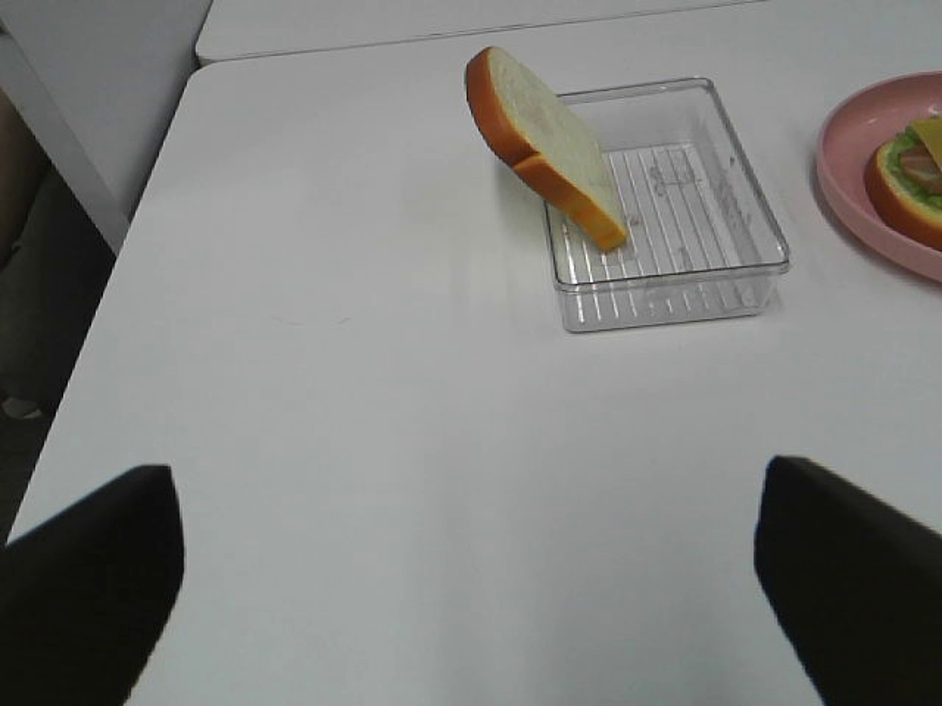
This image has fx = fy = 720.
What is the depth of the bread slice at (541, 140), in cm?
46.4
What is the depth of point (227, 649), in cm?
34.7
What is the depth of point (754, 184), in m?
0.451
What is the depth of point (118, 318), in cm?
49.3
